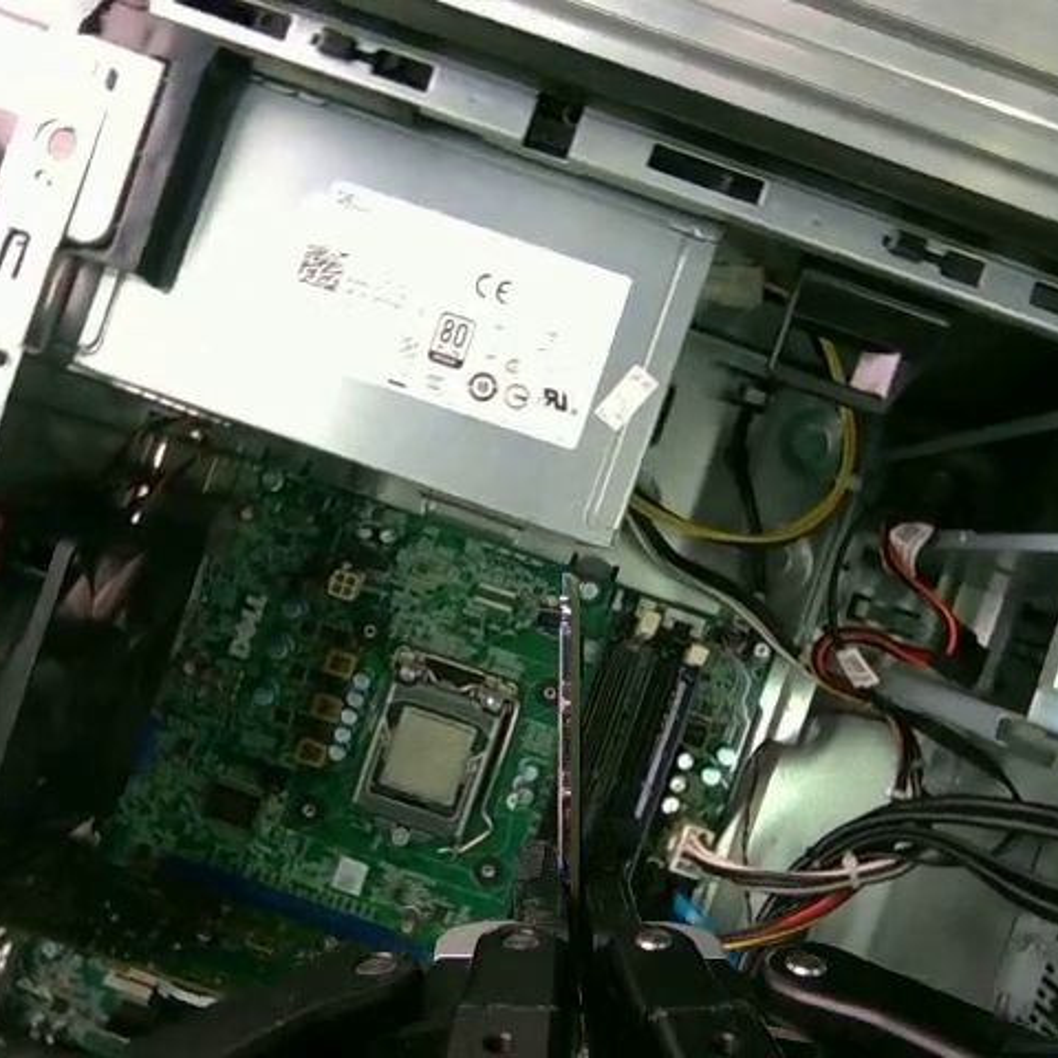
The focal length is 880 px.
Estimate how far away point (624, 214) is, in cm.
20.3
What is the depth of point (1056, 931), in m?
0.354
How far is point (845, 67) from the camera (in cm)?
18.4
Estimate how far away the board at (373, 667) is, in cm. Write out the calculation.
Physical size ≈ 16.3 cm
Edges: (294, 915), (422, 516)
Apparent size = sqrt((422 - 294)^2 + (915 - 516)^2) = 419 px
Depth = focal length * physical size / apparent size = 880 * 16.3 / 419 = 34.2 cm
